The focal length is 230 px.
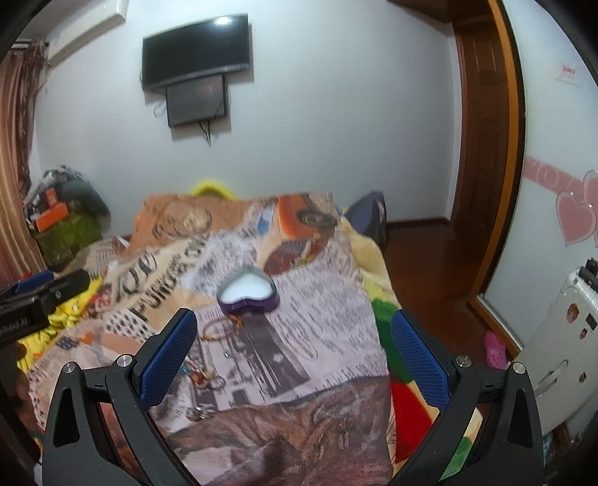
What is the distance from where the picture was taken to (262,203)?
3.121 ft

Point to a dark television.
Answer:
(196, 51)

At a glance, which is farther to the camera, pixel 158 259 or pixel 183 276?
pixel 158 259

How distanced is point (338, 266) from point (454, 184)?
1.928 metres

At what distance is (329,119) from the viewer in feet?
4.490

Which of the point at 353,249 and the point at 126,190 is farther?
the point at 126,190

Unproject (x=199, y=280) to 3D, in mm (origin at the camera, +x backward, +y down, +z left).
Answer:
(-422, 65, 178)

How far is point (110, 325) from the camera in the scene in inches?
10.48

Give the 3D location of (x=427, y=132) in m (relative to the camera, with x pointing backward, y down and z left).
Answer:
(-1.475, -0.934, -1.110)

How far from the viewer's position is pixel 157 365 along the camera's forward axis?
7.1 centimetres

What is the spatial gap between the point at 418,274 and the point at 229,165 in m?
1.439

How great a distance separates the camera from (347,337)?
11.97 inches

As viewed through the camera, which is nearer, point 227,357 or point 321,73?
point 227,357

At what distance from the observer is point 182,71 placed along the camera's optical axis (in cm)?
100.7

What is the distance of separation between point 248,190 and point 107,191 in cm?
114.4

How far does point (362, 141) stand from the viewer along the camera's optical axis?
1.472 meters

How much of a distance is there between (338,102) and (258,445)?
1680mm

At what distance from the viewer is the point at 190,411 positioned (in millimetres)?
190
